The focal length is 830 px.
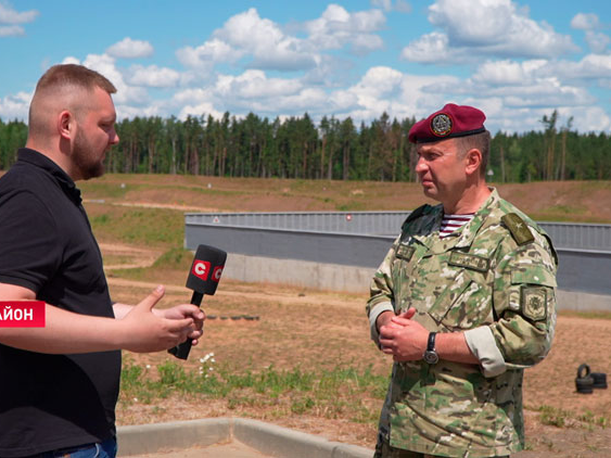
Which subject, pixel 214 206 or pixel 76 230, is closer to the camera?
pixel 76 230

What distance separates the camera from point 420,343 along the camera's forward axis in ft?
11.2

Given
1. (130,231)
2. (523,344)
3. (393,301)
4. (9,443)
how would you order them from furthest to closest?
(130,231), (393,301), (523,344), (9,443)

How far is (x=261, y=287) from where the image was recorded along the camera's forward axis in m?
29.5

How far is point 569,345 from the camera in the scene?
1627 cm

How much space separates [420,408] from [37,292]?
1.70 meters

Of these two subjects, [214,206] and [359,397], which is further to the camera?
[214,206]

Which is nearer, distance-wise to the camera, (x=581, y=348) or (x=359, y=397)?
(x=359, y=397)

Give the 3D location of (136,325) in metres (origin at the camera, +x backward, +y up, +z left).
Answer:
(-2.60, -0.30, 0.53)

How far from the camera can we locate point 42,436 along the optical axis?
8.63ft

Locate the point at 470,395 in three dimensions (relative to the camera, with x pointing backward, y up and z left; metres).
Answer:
(-3.45, -0.69, -0.68)

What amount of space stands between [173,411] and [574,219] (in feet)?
183

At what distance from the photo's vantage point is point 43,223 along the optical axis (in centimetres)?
259

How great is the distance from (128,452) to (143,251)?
36906mm

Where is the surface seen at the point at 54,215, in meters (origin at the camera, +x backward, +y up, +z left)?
(-2.64, 0.04, 0.81)

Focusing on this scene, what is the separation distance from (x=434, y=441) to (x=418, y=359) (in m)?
0.34

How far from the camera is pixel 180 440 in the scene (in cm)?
700

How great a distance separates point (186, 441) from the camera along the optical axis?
7.03m

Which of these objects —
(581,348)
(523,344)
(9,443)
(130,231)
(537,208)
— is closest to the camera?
(9,443)

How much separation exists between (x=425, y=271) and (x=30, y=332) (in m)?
1.79

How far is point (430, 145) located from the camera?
3.68 m

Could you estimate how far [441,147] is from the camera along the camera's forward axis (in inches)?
144

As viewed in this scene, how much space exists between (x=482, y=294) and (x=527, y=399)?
8.62 meters
